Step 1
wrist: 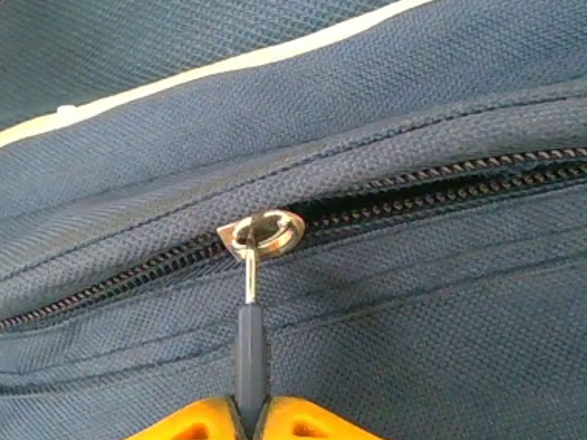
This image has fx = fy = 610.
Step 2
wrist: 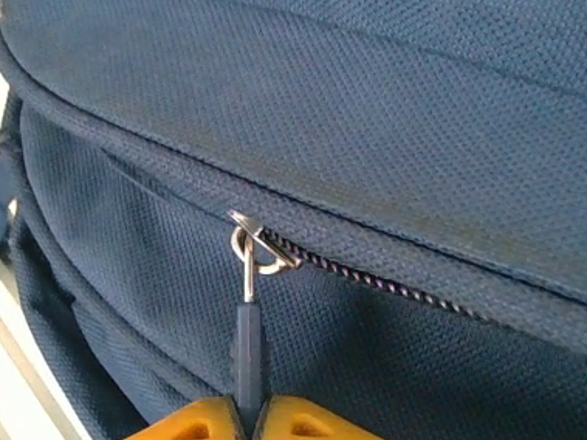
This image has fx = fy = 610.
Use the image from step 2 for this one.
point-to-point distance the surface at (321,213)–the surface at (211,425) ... 1.7 inches
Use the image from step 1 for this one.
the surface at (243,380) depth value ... 3.5 inches
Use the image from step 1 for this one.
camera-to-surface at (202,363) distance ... 5.0 inches
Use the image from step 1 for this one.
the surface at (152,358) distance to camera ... 5.0 inches
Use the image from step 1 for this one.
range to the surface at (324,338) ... 4.8 inches
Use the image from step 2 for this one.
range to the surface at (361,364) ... 5.2 inches
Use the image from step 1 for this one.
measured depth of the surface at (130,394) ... 5.1 inches
